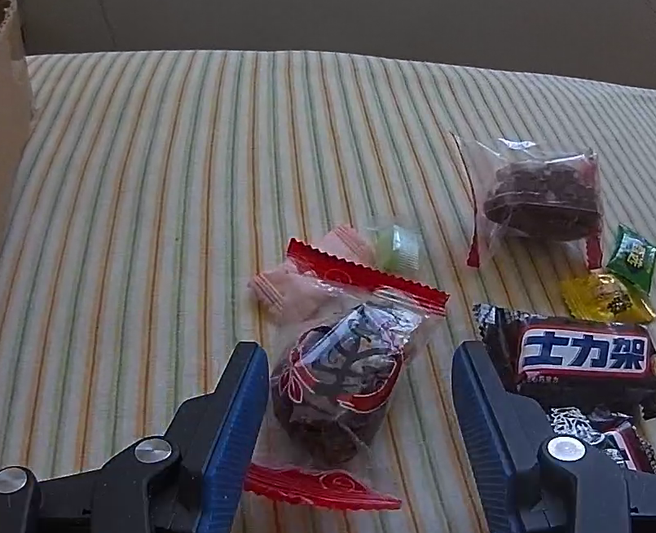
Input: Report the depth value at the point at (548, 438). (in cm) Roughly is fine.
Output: 8
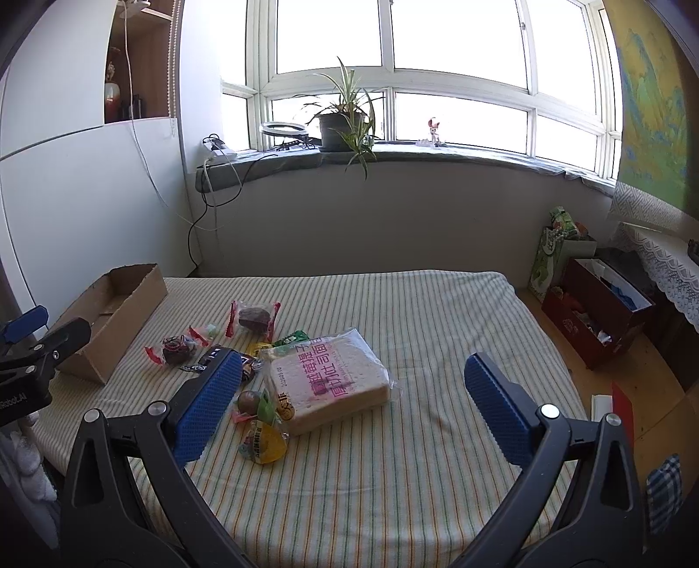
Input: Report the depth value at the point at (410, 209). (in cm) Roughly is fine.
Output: 73
